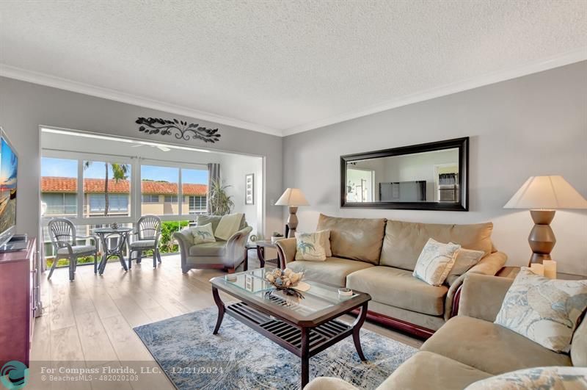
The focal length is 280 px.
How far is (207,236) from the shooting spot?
4941 millimetres

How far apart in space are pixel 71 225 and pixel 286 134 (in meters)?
4.07

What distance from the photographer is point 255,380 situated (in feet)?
6.18

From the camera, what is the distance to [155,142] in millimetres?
4008

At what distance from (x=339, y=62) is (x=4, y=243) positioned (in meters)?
3.27

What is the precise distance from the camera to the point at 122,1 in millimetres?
1920

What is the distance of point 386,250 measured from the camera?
336cm

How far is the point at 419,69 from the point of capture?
2895mm

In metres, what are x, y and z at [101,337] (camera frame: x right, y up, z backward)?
(-1.68, -1.25, -2.44)

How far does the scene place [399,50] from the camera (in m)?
2.54

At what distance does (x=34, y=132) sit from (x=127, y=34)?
71.6 inches

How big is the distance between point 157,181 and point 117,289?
3.23m

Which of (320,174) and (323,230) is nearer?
(323,230)

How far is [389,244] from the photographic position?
334 centimetres

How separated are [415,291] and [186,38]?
2.93m

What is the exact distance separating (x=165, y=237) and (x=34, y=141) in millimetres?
3834

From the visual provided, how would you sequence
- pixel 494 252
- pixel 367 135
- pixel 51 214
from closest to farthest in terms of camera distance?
pixel 494 252 → pixel 367 135 → pixel 51 214

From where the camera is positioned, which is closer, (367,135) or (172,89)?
(172,89)

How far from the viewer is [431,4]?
1.94 m

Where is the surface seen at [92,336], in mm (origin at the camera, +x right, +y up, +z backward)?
(-1784, -1248, -2457)

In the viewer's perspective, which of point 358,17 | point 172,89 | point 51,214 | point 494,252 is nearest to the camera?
point 358,17

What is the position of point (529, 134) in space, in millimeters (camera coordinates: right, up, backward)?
(2357, 609, -2771)

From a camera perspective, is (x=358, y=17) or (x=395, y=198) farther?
(x=395, y=198)
